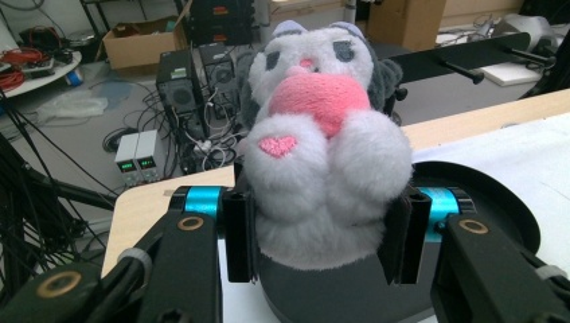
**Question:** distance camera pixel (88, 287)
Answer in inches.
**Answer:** 2.1 inches

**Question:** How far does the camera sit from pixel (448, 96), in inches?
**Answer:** 72.1 inches

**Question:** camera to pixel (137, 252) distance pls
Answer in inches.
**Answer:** 2.6 inches

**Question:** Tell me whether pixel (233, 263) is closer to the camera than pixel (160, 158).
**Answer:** yep

